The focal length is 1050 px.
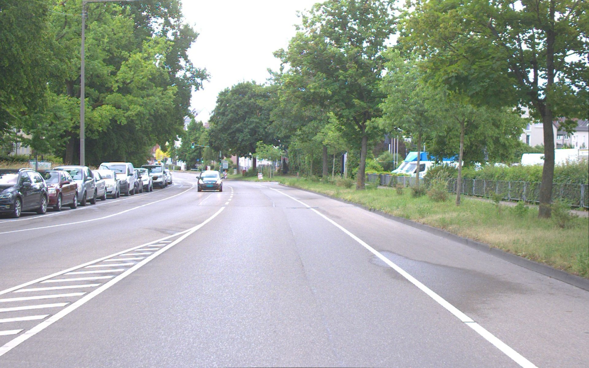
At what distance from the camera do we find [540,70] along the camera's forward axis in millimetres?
25879

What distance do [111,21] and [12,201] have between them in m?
50.4

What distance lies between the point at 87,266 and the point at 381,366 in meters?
8.80

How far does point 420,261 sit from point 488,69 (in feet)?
24.6

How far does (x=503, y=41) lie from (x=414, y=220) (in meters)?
6.58

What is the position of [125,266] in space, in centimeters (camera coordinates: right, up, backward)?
(-255, -131, -1604)

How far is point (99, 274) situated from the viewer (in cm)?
1510

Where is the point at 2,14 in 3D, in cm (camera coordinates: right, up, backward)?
(-1177, 670, -4264)

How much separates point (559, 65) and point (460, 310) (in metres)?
13.9

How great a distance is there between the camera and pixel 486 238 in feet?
67.8

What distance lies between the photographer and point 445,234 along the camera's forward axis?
24.3m

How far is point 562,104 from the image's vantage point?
23.8 metres

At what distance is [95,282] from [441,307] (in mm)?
4812

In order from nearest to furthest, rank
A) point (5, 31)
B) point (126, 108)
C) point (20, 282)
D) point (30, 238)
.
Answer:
1. point (20, 282)
2. point (30, 238)
3. point (5, 31)
4. point (126, 108)

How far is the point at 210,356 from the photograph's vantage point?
8.79 meters

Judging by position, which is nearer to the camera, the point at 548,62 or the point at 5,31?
the point at 548,62

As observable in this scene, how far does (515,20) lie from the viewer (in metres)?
24.1

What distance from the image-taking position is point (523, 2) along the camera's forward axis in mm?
24439

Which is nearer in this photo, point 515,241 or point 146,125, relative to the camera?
point 515,241

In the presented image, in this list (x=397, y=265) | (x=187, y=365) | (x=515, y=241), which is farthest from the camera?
(x=515, y=241)

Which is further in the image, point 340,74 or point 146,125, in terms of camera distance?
point 146,125

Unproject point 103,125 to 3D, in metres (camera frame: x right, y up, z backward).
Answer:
(-13.65, 3.94, -75.85)

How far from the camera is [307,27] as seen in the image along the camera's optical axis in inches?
2355
